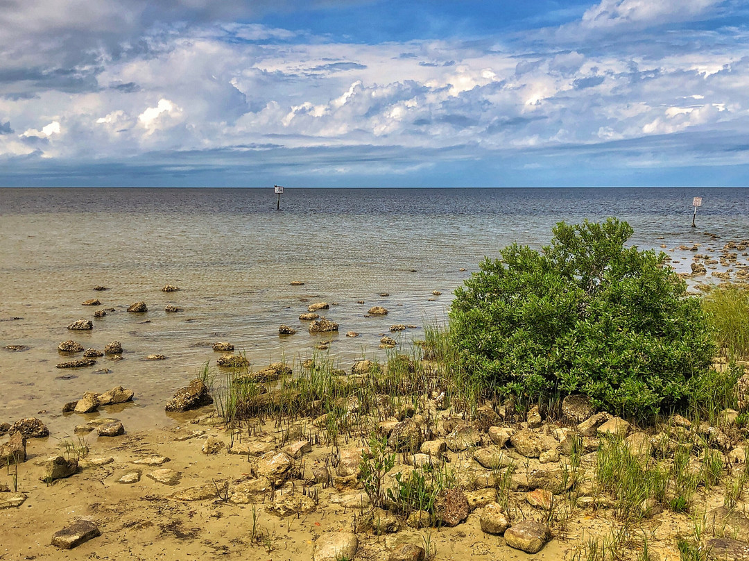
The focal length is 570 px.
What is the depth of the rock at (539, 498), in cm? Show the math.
Edge pixels: (525, 498), (553, 498)
True span ≈ 27.4 cm
Apparent span = 553 − 525 = 28 px
Distance = focal length × true span ÷ apparent span = 570 × 27.4 ÷ 28 = 557.8 cm
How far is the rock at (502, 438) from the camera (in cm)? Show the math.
Edge pixels: (488, 432), (513, 432)
True span ≈ 31.7 cm
Apparent span = 513 − 488 = 25 px
Distance = focal length × true span ÷ apparent span = 570 × 31.7 ÷ 25 = 722.8 cm
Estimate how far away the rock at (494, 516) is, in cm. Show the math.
Edge pixels: (494, 502), (494, 534)
True span ≈ 30.6 cm
Apparent span = 534 − 502 = 32 px
Distance = focal length × true span ÷ apparent span = 570 × 30.6 ÷ 32 = 545.1 cm
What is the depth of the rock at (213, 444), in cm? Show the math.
Edge pixels: (202, 446), (225, 446)
True span ≈ 31.1 cm
Apparent span = 225 − 202 = 23 px
Distance = focal length × true span ÷ apparent span = 570 × 31.1 ÷ 23 = 770.7 cm
